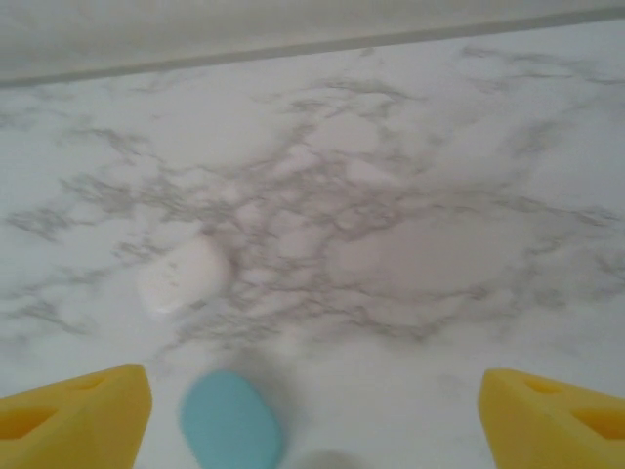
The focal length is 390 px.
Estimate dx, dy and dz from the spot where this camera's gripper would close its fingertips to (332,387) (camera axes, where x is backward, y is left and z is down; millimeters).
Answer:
(-122, -11, 48)

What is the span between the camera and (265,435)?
0.185 m

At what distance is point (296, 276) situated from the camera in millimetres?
251

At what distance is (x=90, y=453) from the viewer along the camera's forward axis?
2.79 inches

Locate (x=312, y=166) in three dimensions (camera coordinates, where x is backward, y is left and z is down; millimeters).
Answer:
(-292, 0, -54)

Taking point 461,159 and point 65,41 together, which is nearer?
point 461,159

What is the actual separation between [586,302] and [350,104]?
0.217 meters

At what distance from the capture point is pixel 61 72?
1.365 feet

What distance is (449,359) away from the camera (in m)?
0.212

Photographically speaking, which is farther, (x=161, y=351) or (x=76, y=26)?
(x=76, y=26)

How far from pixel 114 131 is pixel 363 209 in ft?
0.793

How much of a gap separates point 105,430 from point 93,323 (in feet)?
0.693

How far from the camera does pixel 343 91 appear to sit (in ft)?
1.069

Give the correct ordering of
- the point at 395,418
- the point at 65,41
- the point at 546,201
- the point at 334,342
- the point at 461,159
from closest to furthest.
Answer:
the point at 395,418 < the point at 334,342 < the point at 546,201 < the point at 461,159 < the point at 65,41

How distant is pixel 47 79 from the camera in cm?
41.4

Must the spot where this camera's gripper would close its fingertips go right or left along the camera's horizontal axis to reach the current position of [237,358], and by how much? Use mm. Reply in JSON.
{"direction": "left", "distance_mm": 45}

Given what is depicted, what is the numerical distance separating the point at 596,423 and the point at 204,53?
425 mm

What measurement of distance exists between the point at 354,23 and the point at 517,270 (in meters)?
0.277

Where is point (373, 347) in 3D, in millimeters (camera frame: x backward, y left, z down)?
(-222, -35, 63)

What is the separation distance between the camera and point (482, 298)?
8.87 inches

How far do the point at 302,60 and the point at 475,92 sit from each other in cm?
15.5

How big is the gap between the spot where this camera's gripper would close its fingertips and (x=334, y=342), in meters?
0.136

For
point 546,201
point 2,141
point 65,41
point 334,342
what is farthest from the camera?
point 65,41

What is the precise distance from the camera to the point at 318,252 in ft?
0.841

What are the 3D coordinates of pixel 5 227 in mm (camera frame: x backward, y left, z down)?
(-312, 251, -8)

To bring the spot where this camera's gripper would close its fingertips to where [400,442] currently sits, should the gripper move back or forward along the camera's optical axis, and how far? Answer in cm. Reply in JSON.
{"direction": "forward", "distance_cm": 10.4}

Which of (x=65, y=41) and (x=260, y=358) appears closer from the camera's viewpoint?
(x=260, y=358)
